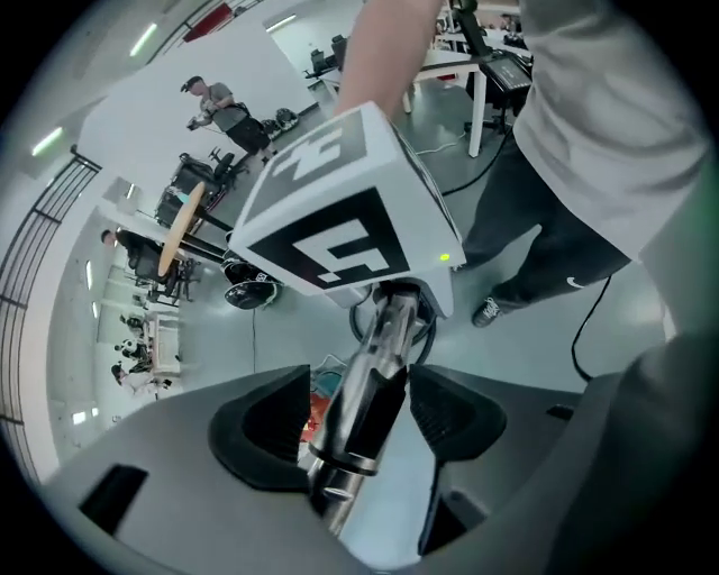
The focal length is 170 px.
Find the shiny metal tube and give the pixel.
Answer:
(376,370)

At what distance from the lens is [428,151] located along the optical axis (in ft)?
3.84

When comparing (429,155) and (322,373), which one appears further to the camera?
(429,155)

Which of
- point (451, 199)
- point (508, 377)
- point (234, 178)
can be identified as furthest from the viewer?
point (234, 178)

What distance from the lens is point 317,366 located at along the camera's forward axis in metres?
1.05

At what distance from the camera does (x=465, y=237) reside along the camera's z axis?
0.92 metres

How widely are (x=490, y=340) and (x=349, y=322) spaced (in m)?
0.79

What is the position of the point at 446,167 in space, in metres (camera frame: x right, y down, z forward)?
(0.662, -0.881, 1.075)

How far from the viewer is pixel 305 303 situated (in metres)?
1.21

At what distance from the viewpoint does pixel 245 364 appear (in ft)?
4.30

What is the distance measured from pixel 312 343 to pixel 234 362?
1.05 meters

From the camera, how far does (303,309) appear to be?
120.1 centimetres

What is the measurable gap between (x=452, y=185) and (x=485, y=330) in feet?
3.22

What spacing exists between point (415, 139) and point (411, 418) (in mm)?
2152

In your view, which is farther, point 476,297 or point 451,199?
point 451,199

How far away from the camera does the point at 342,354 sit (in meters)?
1.02

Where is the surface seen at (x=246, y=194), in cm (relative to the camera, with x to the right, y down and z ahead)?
(-169.3, -131.3, 209.3)

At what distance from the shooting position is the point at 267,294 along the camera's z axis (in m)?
1.16
